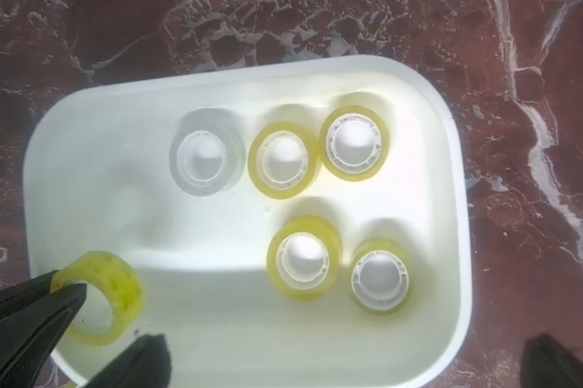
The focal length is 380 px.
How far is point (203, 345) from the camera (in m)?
0.228
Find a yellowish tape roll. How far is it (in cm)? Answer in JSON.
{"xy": [353, 137], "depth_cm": 24.5}
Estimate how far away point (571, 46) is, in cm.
24.0
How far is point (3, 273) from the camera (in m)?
0.295
